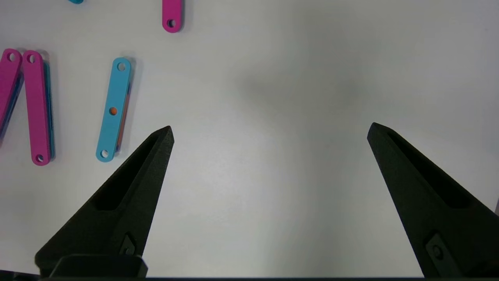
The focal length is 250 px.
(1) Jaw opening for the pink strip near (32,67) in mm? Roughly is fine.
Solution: I'd estimate 23 millimeters.
